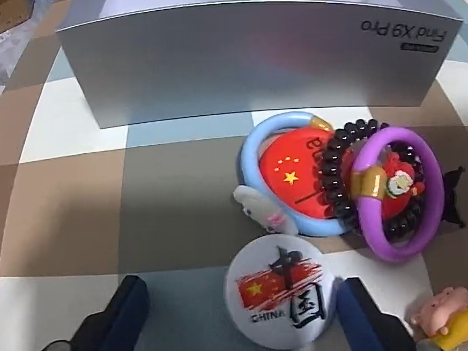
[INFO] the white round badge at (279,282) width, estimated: 1.4 inches
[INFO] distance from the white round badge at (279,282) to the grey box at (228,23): 3.8 inches
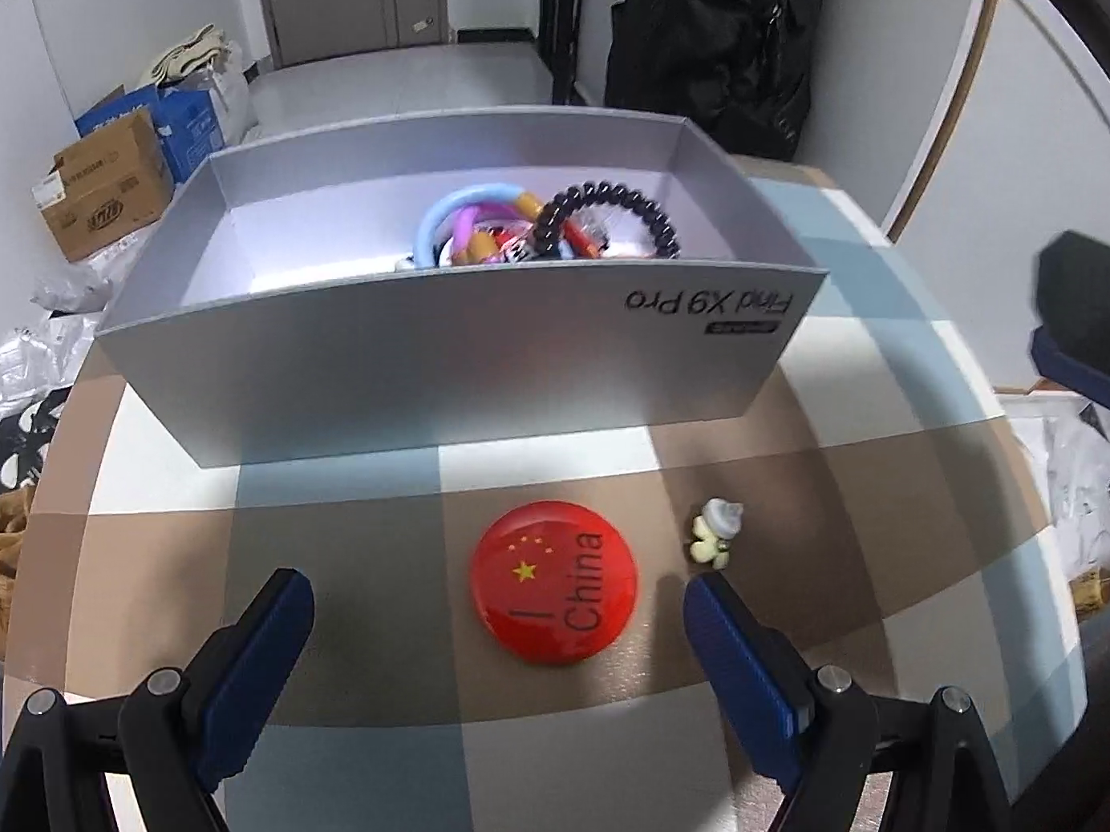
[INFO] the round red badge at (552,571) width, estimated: 1.6 inches
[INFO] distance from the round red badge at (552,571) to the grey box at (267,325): 3.4 inches
